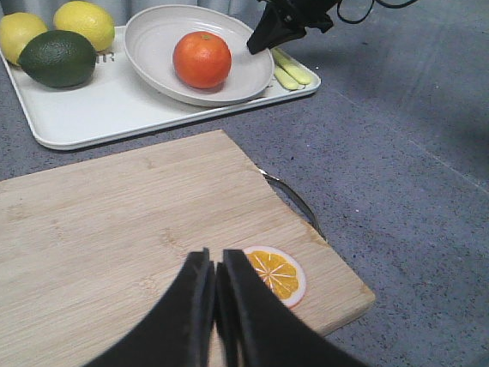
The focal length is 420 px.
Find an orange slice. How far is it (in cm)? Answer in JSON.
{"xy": [280, 272], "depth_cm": 31.9}
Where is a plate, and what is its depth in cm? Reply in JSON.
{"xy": [156, 28], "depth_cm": 59.9}
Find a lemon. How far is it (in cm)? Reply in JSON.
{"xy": [19, 27], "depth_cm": 51.2}
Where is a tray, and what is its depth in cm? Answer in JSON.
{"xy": [117, 105], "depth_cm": 50.3}
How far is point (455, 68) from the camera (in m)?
0.682
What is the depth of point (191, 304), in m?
0.088
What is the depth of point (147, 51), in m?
0.563
